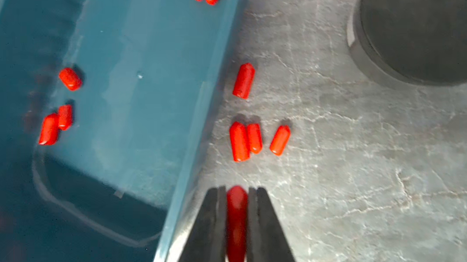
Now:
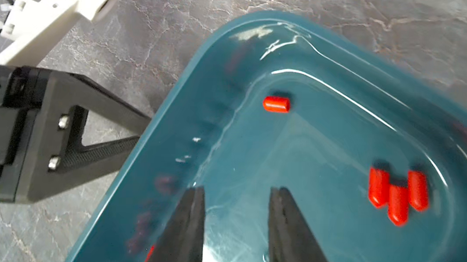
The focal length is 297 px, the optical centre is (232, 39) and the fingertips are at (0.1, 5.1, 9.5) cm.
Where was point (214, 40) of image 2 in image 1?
out of view
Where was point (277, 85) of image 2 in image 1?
out of view
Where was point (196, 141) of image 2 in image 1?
[61, 19]
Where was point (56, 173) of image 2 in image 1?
out of view
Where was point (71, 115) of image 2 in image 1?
out of view
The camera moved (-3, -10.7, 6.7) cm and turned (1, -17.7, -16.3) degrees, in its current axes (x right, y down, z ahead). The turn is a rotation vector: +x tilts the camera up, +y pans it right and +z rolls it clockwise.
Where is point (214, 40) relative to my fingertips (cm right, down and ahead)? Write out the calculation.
In image 1: out of view, so can't triangulate
Estimated depth ≈ 17.1 cm
Right of the camera = (x − centre x) × depth / focal length = (214 − 232) × 17.1 / 297 = -1.0 cm
Down from the camera = (y − centre y) × depth / focal length = (40 − 39) × 17.1 / 297 = 0.1 cm
From the fingertips = (right, down, depth) − fingertips = (-1.0, 0.1, 17.1) − (0.1, 5.1, 9.5) = (-1.1, -5.0, 7.6) cm
Between the fingers? no
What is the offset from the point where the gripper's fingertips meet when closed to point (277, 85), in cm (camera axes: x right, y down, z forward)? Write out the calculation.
In image 1: out of view, so can't triangulate
Estimated depth ≈ 21.3 cm
Right of the camera ≈ 3.2 cm
Down from the camera ≈ 3.0 cm
From the fingertips = (right, down, depth) − fingertips = (3.2, 3.0, 21.3) − (0.1, 5.1, 9.5) = (3.1, -2.1, 11.8) cm
Between the fingers? no
